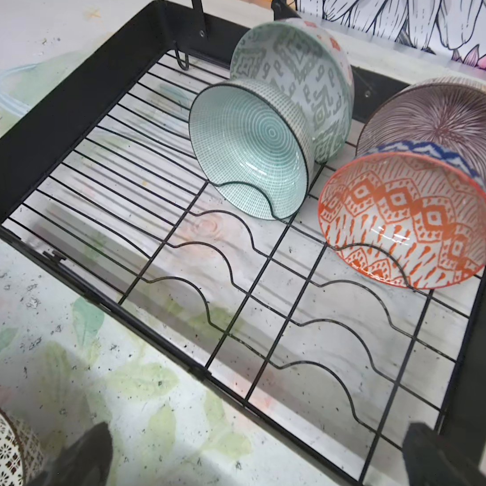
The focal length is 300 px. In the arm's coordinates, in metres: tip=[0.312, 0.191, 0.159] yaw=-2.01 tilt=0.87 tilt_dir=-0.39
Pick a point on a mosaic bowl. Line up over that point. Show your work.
Mosaic bowl: pixel (448, 111)
Going straight down, the gripper lands at: (267, 420)
Error right in the picture ≈ 0.153 m
Error up in the picture ≈ 0.215 m
Picture right, in the arm's axes = (cos(yaw), sin(yaw)) = (cos(-2.01), sin(-2.01)) = (-0.425, -0.905)
Picture up, in the arm's axes = (-sin(yaw), cos(yaw)) = (0.905, -0.425)
Move = error right * picture right + error up * picture up = 0.153 * (-0.425, -0.905) + 0.215 * (0.905, -0.425) = (0.130, -0.230) m
Goal = tip + move = (0.312, 0.191) + (0.130, -0.230) = (0.442, -0.039) m
Length of the move = sqrt(0.130^2 + (-0.230)^2) = 0.264 m
Lined up to begin with (within 0.02 m)? 0.264 >= 0.02, so no
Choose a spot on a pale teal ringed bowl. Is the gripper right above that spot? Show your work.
Pale teal ringed bowl: pixel (250, 137)
Going straight down, the gripper lands at: (267, 420)
Error right in the picture ≈ -0.010 m
Error up in the picture ≈ 0.216 m
Picture right, in the arm's axes = (cos(yaw), sin(yaw)) = (cos(-2.01), sin(-2.01)) = (-0.425, -0.905)
Picture up, in the arm's axes = (-sin(yaw), cos(yaw)) = (0.905, -0.425)
Move = error right * picture right + error up * picture up = -0.010 * (-0.425, -0.905) + 0.216 * (0.905, -0.425) = (0.200, -0.083) m
Goal = tip + move = (0.312, 0.191) + (0.200, -0.083) = (0.512, 0.108) m
Length of the move = sqrt(0.200^2 + (-0.083)^2) = 0.217 m
Lined up (within 0.02 m)? 0.217 >= 0.02, so no
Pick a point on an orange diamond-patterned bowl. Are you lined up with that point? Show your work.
Orange diamond-patterned bowl: pixel (407, 216)
Going straight down, the gripper lands at: (267, 420)
Error right in the picture ≈ 0.122 m
Error up in the picture ≈ 0.146 m
Picture right, in the arm's axes = (cos(yaw), sin(yaw)) = (cos(-2.01), sin(-2.01)) = (-0.425, -0.905)
Picture up, in the arm's axes = (-sin(yaw), cos(yaw)) = (0.905, -0.425)
Move = error right * picture right + error up * picture up = 0.122 * (-0.425, -0.905) + 0.146 * (0.905, -0.425) = (0.080, -0.172) m
Goal = tip + move = (0.312, 0.191) + (0.080, -0.172) = (0.392, 0.019) m
Length of the move = sqrt(0.080^2 + (-0.172)^2) = 0.190 m
Lined up (within 0.02 m)? 0.190 >= 0.02, so no
